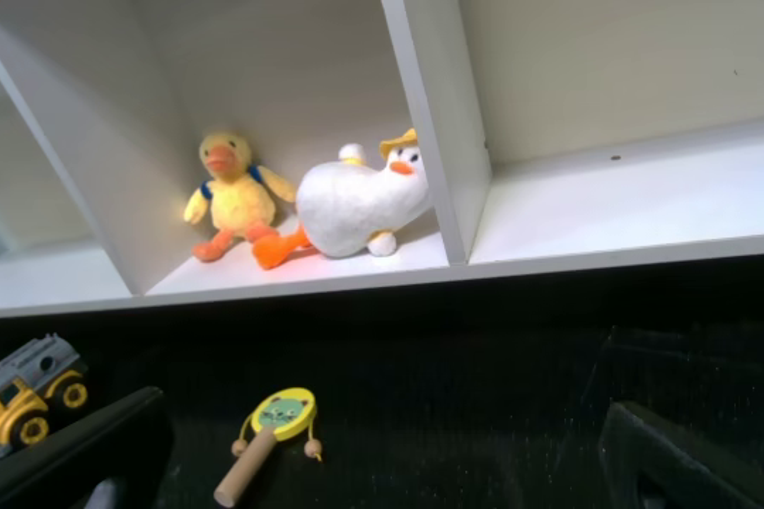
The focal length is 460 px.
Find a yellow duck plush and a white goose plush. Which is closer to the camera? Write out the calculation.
Yellow duck plush: at (235, 192), depth ≈ 46.9 cm
White goose plush: at (358, 200), depth ≈ 35.0 cm
Depths: 35.0 < 46.9
Closer: white goose plush
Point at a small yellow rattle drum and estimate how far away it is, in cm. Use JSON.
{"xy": [283, 416], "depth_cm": 34.2}
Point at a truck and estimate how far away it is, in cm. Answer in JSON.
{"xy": [34, 386], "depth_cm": 41.9}
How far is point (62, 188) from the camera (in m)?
0.64
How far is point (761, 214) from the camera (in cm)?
27.5
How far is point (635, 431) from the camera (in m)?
0.09
